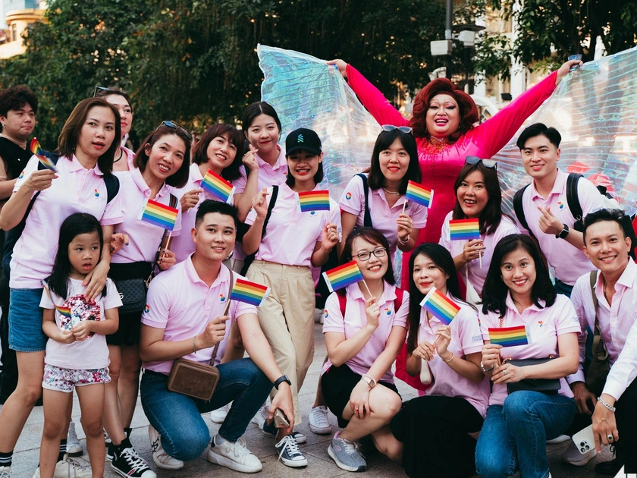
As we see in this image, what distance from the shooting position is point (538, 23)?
9951 millimetres

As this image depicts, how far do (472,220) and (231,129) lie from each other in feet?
4.97

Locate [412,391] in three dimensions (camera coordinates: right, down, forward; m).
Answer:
(0.68, 1.11, 5.59)

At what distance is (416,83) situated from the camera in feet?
52.0

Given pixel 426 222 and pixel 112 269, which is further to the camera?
pixel 426 222

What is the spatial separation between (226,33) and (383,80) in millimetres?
3472

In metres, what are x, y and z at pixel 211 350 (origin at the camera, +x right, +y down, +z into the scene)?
(-0.58, 0.61, 4.21)

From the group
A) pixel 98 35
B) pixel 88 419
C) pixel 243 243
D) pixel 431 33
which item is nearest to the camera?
pixel 88 419

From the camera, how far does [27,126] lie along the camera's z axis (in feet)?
16.2

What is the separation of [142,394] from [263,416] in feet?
3.49

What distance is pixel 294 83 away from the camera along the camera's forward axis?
559 centimetres

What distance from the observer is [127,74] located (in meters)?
20.9

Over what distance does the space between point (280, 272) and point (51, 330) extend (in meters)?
1.42

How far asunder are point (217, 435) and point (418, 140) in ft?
7.19

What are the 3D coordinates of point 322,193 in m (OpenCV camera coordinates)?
(0.02, -0.26, 4.40)

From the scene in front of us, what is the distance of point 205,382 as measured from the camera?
156 inches

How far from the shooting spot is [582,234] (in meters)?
4.05

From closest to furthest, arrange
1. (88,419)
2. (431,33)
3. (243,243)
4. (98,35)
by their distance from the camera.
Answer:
(88,419) → (243,243) → (431,33) → (98,35)

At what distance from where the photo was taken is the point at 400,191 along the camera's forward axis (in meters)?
4.55

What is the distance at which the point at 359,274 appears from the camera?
13.3 ft

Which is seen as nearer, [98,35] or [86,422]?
[86,422]

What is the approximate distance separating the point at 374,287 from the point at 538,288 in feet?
2.94
